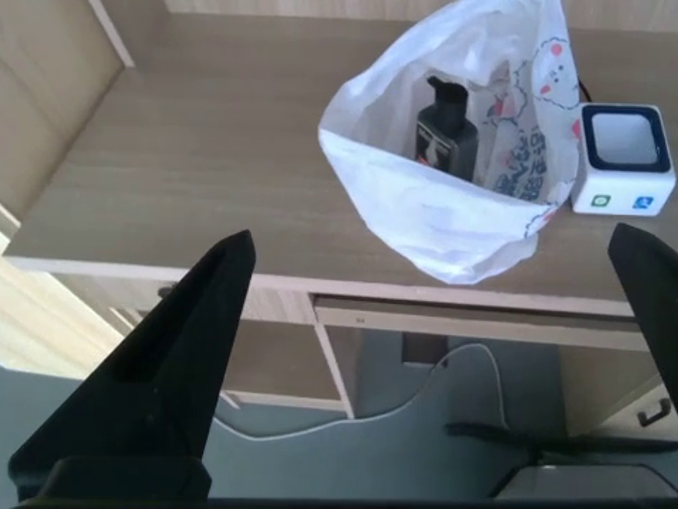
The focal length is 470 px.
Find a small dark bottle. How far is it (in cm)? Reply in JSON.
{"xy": [445, 132], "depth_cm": 44.9}
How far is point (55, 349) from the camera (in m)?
0.93
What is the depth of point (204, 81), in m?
0.66
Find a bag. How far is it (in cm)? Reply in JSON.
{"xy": [461, 225], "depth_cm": 42.7}
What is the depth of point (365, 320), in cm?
59.4
